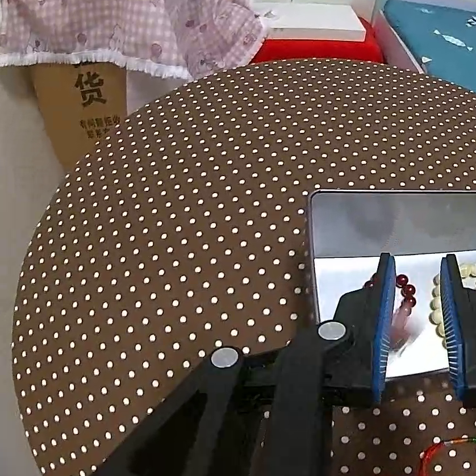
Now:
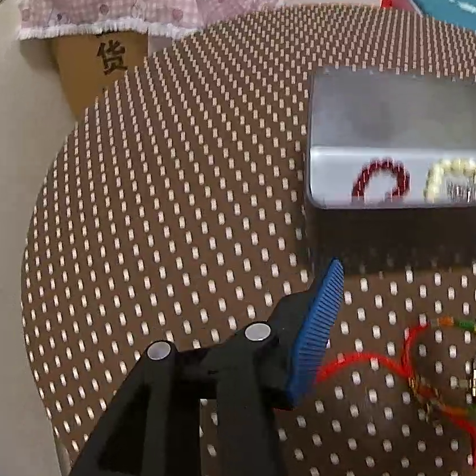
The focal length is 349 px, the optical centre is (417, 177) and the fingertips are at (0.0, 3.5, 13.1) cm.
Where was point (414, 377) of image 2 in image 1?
out of view
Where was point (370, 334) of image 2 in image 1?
[387, 459]
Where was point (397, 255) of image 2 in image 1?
[408, 382]
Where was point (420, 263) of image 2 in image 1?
[431, 385]
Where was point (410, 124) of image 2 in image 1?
[414, 223]
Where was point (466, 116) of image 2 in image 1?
[472, 216]
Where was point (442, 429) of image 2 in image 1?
out of view
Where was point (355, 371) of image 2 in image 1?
out of view
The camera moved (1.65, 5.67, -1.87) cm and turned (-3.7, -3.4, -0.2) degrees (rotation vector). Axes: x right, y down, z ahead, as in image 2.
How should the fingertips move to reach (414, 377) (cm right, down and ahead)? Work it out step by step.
Match in image 1: out of view, so can't triangulate
Depth ≈ 15.5 cm
Right of the camera ≈ -0.1 cm
Down from the camera ≈ 10.1 cm
From the fingertips = (right, down, depth) − fingertips = (-0.1, 10.1, 15.5) − (0.0, 3.5, 13.1) = (-0.1, 6.6, 2.4) cm
Between the fingers? no
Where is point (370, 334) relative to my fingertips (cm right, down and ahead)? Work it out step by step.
Match in image 1: (387, 459)
Lens distortion: too large to triangulate
Depth ≈ 16.6 cm
Right of the camera ≈ -2.4 cm
Down from the camera ≈ 8.1 cm
From the fingertips = (right, down, depth) − fingertips = (-2.4, 8.1, 16.6) − (0.0, 3.5, 13.1) = (-2.4, 4.6, 3.5) cm
Between the fingers? no
